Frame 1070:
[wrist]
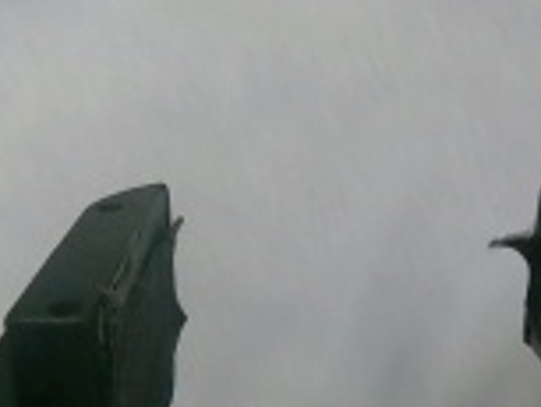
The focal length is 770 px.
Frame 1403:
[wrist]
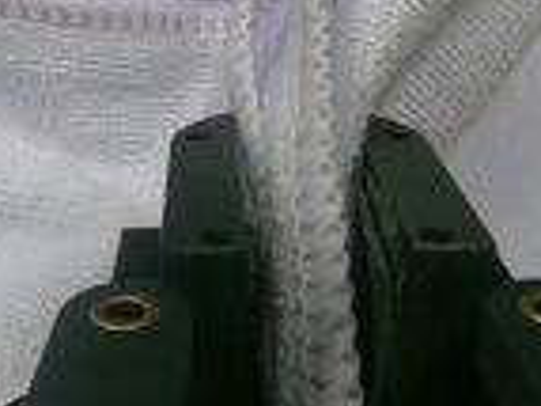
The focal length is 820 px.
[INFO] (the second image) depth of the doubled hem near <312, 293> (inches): 3.7
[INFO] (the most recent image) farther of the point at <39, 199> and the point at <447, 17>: point at <39, 199>
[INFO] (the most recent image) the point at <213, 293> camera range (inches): 3.2
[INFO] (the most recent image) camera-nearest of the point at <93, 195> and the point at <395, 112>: point at <395, 112>
